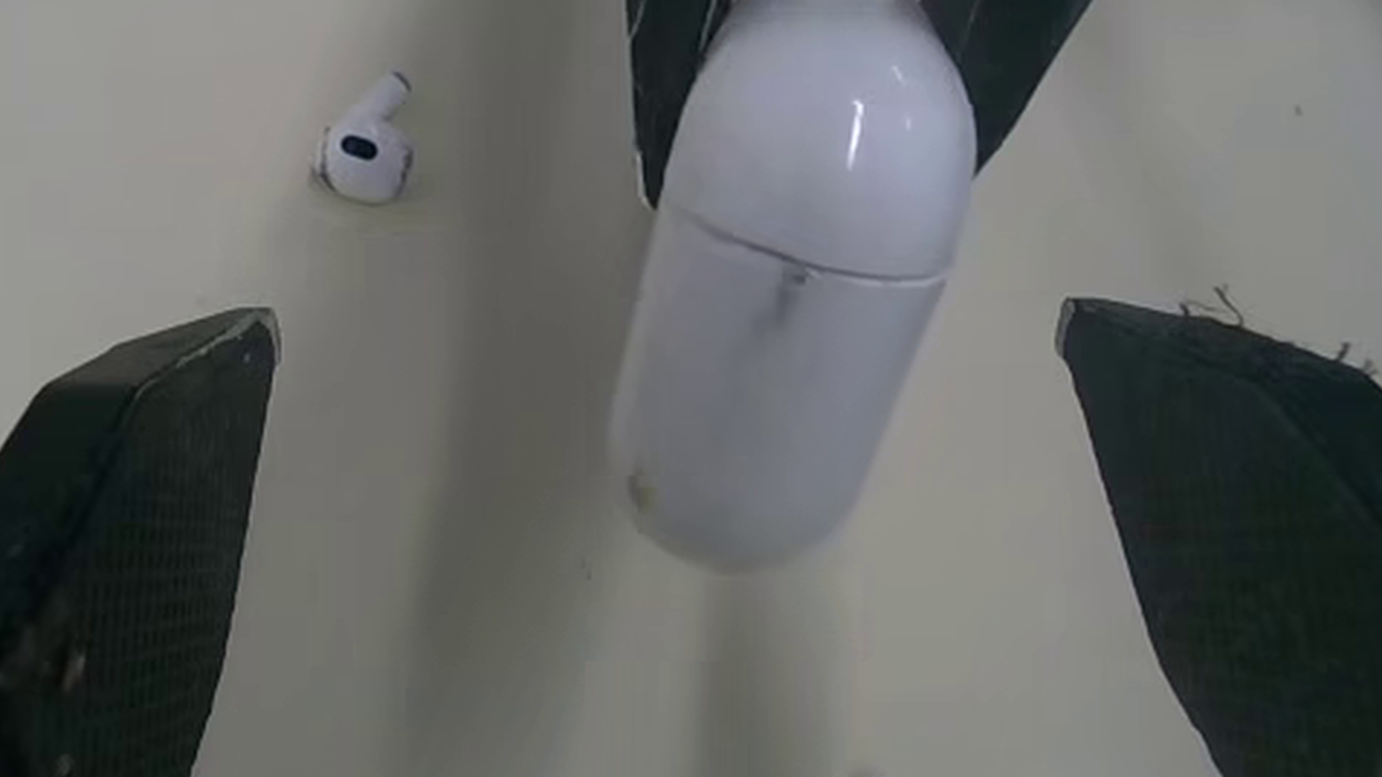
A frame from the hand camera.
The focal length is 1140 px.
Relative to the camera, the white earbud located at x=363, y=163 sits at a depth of twenty centimetres.
